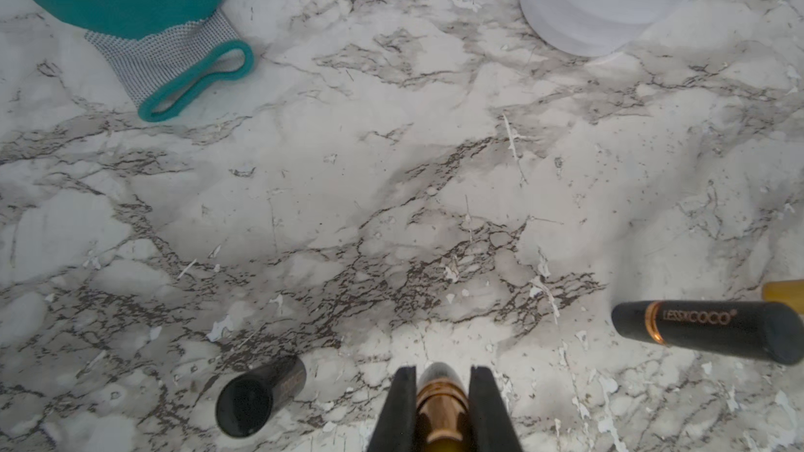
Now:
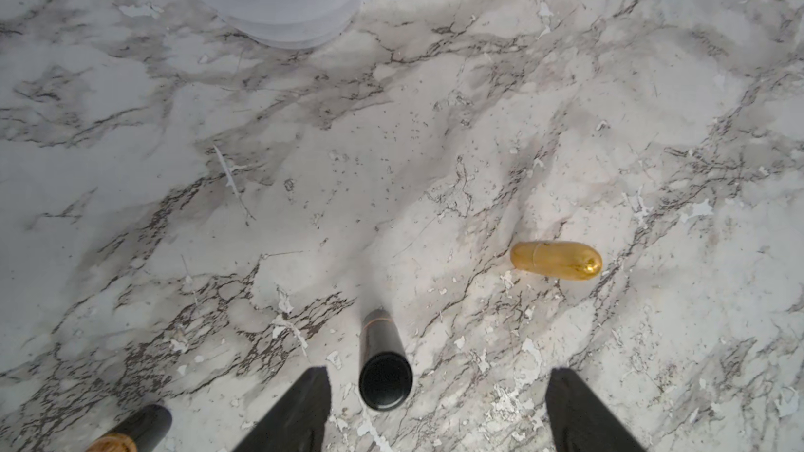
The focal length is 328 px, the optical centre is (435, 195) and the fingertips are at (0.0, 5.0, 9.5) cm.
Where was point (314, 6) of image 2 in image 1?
[652, 11]
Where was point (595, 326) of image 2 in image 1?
out of view
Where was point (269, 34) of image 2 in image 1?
[585, 32]
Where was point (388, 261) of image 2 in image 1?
[639, 258]
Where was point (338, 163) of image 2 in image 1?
[601, 156]
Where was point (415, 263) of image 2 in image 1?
[665, 269]
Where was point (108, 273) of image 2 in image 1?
[408, 192]
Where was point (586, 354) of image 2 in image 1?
out of view
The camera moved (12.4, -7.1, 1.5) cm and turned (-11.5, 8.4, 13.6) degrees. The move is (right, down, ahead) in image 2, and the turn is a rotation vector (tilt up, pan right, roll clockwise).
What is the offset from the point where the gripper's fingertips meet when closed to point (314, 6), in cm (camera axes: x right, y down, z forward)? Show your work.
In image 1: (652, 11)
Lens distortion: small
Without the rotation = (652, 11) rotated by (11.5, -8.4, -13.6) degrees = (557, -115)
Parallax in x = 557 - 314 = 243 px
Pixels from centre = 557 - 435 = 122 px
Depth = (focal length × move right - pixels from centre × move ahead) / parallax = (328 × 12.4 - 122 × 1.5) / 243 = (4067.2 - 183) / 243 = 3884.2 / 243 = 16.0 cm
Right of the camera ≈ -5.9 cm
Down from the camera ≈ -8.7 cm
From the fingertips = (right, down, depth) - fingertips = (-5.9, -8.7, 16.0) - (0.0, 5.0, 9.5) = (-5.9, -13.7, 6.5) cm
Between the fingers? no
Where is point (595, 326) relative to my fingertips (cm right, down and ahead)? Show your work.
In image 1: out of view, so can't triangulate
Depth ≈ 22.6 cm
Right of the camera ≈ 11.0 cm
Down from the camera ≈ 8.4 cm
From the fingertips = (right, down, depth) - fingertips = (11.0, 8.4, 22.6) - (0.0, 5.0, 9.5) = (11.0, 3.4, 13.1) cm
Between the fingers? no
